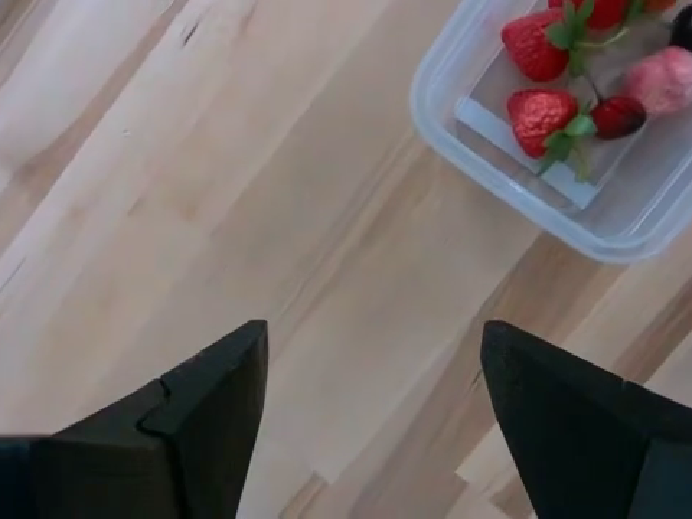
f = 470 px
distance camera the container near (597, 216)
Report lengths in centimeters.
24 centimeters
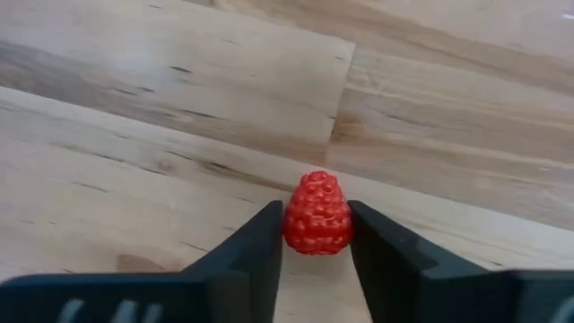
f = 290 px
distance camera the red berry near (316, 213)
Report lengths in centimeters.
9 centimeters
